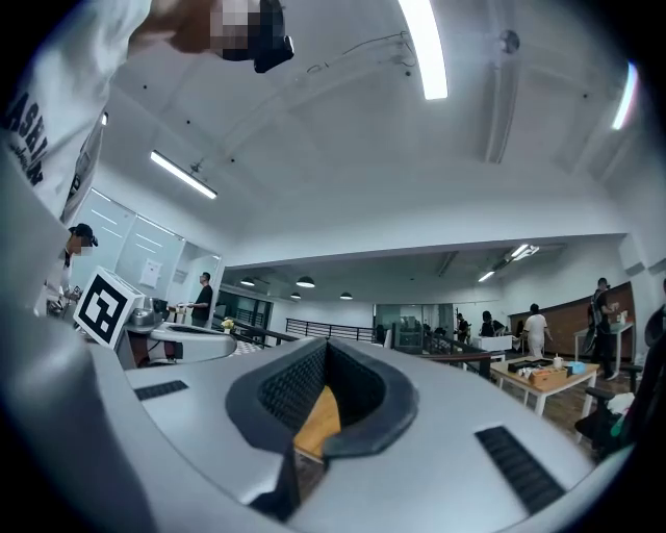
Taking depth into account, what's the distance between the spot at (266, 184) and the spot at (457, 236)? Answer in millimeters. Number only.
3396
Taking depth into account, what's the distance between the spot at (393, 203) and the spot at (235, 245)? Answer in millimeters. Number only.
3656
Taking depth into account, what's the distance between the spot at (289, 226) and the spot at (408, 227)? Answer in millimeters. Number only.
2015
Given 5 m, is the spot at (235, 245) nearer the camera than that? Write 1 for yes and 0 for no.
1
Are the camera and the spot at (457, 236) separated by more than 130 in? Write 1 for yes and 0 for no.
0
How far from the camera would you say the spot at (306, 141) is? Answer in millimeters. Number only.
2127
